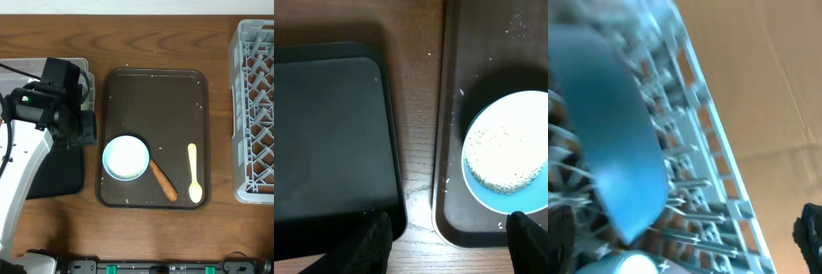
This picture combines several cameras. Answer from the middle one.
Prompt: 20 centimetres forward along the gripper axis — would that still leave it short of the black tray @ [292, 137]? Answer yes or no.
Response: No.

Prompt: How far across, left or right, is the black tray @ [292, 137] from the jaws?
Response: Left 15.1 centimetres.

